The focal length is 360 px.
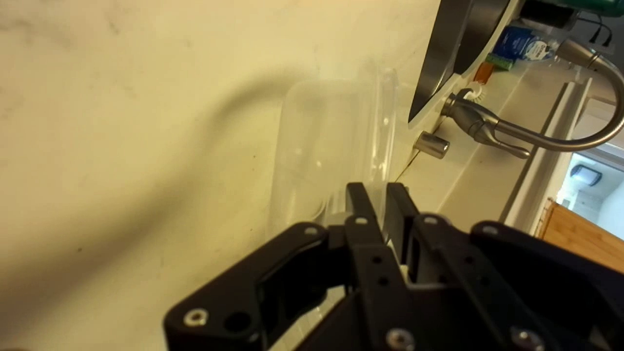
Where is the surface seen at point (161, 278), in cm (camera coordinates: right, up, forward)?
(-10.9, -7.3, 25.5)

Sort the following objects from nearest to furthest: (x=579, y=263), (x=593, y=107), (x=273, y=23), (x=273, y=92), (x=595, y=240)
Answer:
(x=579, y=263), (x=273, y=23), (x=273, y=92), (x=595, y=240), (x=593, y=107)

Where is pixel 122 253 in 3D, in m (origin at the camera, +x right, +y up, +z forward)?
(-0.115, -0.046, 0.213)

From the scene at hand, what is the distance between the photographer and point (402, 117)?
23.09 inches

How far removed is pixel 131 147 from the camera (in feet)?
0.60

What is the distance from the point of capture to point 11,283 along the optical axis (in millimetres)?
166

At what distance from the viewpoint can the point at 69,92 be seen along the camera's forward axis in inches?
5.78

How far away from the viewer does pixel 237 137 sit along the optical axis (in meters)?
0.25

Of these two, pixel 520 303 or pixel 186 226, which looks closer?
pixel 520 303

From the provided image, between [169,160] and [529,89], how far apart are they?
1.16 m

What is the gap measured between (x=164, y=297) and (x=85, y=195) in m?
0.12

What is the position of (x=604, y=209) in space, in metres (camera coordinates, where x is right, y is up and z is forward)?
(3.274, -0.375, 4.035)

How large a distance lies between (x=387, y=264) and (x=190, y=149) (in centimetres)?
16.0

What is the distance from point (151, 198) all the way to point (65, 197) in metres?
0.05

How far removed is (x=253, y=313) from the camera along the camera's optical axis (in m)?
0.09

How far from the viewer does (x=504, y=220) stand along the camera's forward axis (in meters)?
0.74

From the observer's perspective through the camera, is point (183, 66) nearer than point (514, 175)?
Yes

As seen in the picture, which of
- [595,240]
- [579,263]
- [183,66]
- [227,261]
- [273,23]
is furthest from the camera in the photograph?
[595,240]

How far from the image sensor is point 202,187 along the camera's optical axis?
0.24 metres

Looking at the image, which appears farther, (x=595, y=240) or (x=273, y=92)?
(x=595, y=240)

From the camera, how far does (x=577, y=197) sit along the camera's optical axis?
4.25 metres

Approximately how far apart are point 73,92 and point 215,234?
0.16 meters

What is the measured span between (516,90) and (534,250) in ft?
3.69
